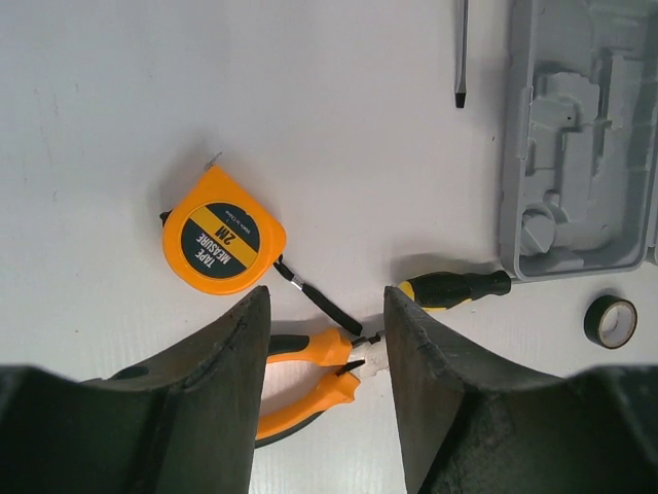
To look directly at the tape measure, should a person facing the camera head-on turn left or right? right
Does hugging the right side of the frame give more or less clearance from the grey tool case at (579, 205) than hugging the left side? less
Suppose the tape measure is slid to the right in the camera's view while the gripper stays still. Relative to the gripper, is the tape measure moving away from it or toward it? toward it
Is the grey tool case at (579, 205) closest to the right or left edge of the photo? right
